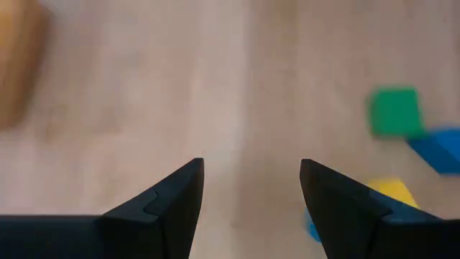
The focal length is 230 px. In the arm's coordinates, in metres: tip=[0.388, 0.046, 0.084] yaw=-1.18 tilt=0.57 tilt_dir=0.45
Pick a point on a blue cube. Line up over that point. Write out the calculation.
Blue cube: pixel (436, 147)
Where the gripper would land: (248, 177)
Gap right in the image ≈ 0.136 m
Gap up in the image ≈ 0.021 m
Image right, in the arm's axes = (cos(yaw), sin(yaw)) = (cos(-1.18), sin(-1.18)) = (0.381, -0.925)
Image up, in the arm's axes = (-sin(yaw), cos(yaw)) = (0.925, 0.381)
Move = gap right * image right + gap up * image up = 0.136 * (0.381, -0.925) + 0.021 * (0.925, 0.381) = (0.071, -0.118) m
Goal = tip + move = (0.388, 0.046) + (0.071, -0.118) = (0.459, -0.072) m
Distance to move = sqrt(0.071^2 + (-0.118)^2) = 0.138 m
Lined up to begin with (within 0.02 m)? 0.138 >= 0.02, so no
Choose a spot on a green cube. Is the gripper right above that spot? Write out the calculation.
Green cube: pixel (395, 116)
Where the gripper would land: (248, 177)
Gap right in the image ≈ 0.109 m
Gap up in the image ≈ 0.044 m
Image right, in the arm's axes = (cos(yaw), sin(yaw)) = (cos(-1.18), sin(-1.18)) = (0.381, -0.925)
Image up, in the arm's axes = (-sin(yaw), cos(yaw)) = (0.925, 0.381)
Move = gap right * image right + gap up * image up = 0.109 * (0.381, -0.925) + 0.044 * (0.925, 0.381) = (0.082, -0.084) m
Goal = tip + move = (0.388, 0.046) + (0.082, -0.084) = (0.470, -0.038) m
Distance to move = sqrt(0.082^2 + (-0.084)^2) = 0.117 m
Lined up (within 0.02 m)? 0.117 >= 0.02, so no
